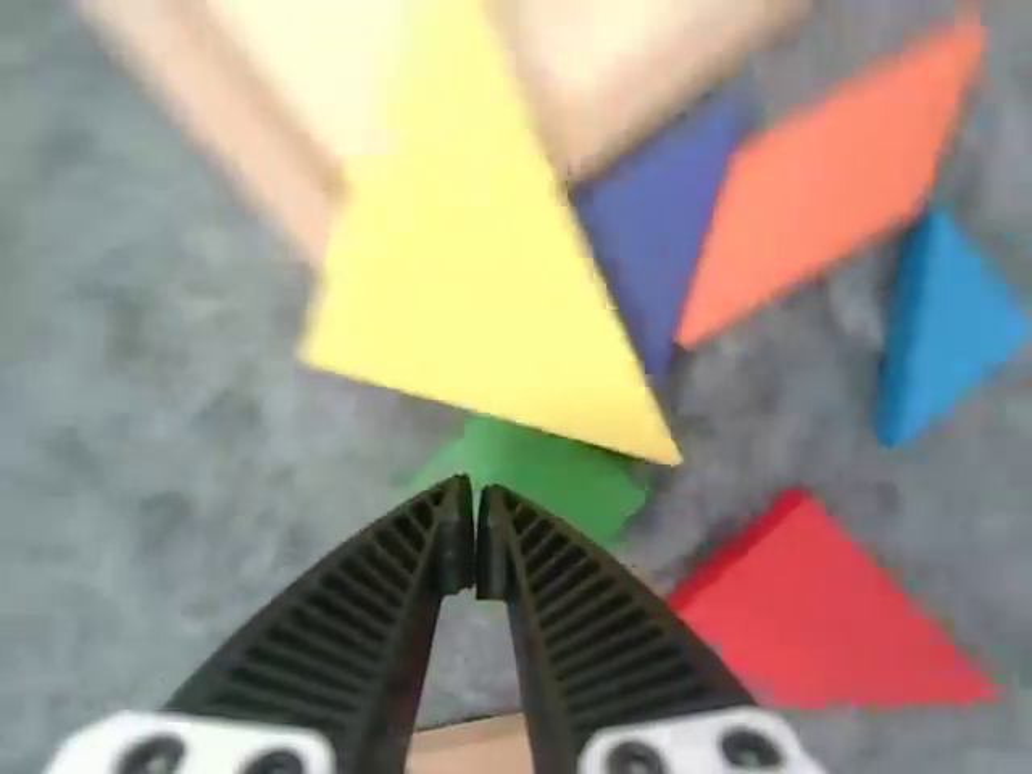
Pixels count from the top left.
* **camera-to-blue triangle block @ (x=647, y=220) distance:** 0.128 meters.
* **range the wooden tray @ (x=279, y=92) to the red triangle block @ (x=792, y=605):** 0.139 meters.
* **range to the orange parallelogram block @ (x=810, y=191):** 0.128 meters.
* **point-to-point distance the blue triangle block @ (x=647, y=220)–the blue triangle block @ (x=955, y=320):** 0.062 meters.
